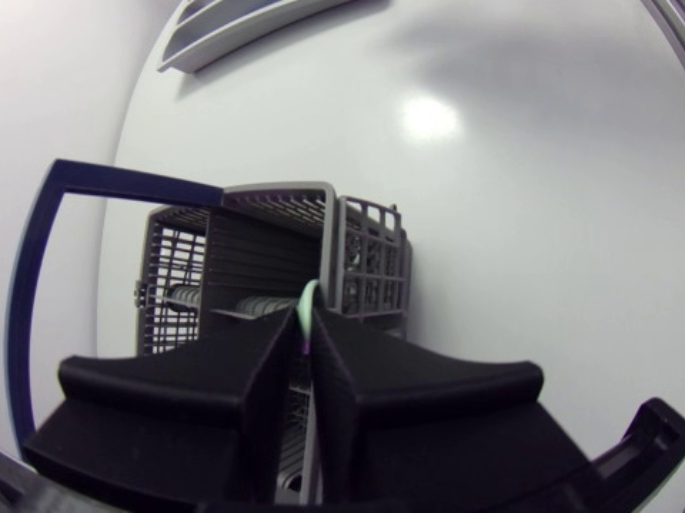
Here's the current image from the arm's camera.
Depth of point (129, 295) minus depth of point (384, 432)?
38.0 cm

Looking at this photo, what's the depth of point (250, 345)?
6.6 cm

What's the depth to point (328, 96)?
27.9 cm

Where along the depth axis is point (249, 66), counting from the camera?
34.7 cm

please estimate depth for point (487, 288)
20.0 cm

What's the distance to point (554, 331) from the camera position?
17.4 cm

Measure point (328, 96) to point (384, 432), straight line.
29.7 cm

How far do you reckon point (487, 288) is from point (249, 66)?
36.8 cm

